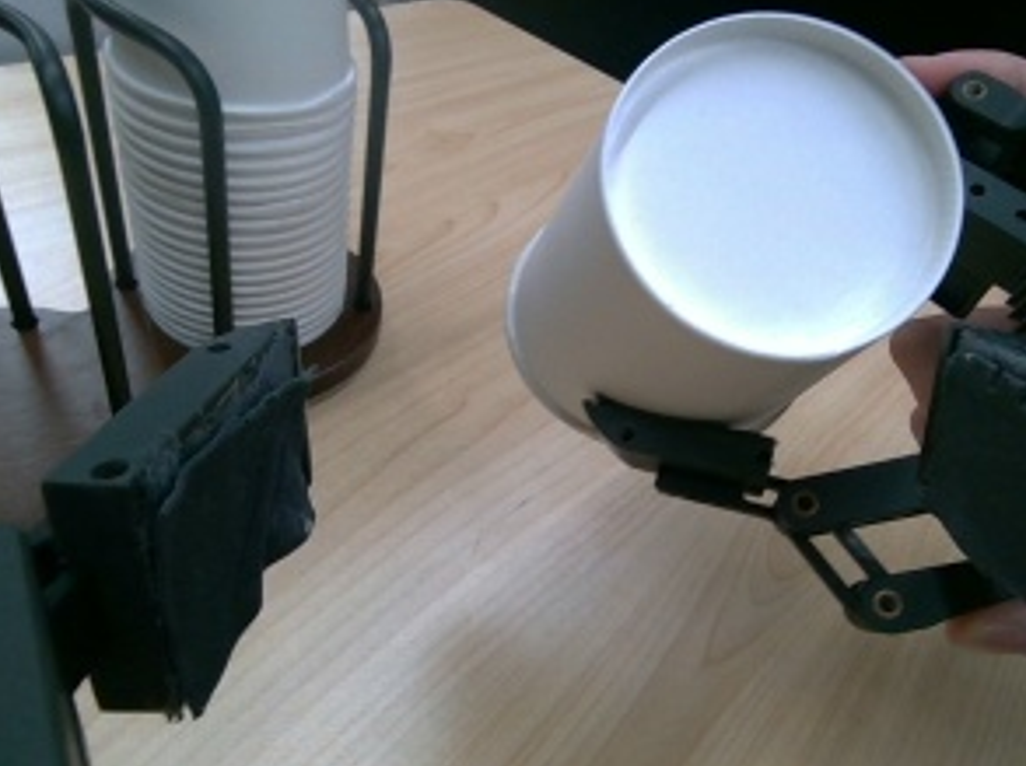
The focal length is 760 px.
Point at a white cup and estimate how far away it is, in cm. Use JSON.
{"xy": [744, 246], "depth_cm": 11.2}
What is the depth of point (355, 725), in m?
0.20
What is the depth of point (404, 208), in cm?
39.5
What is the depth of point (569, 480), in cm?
28.2
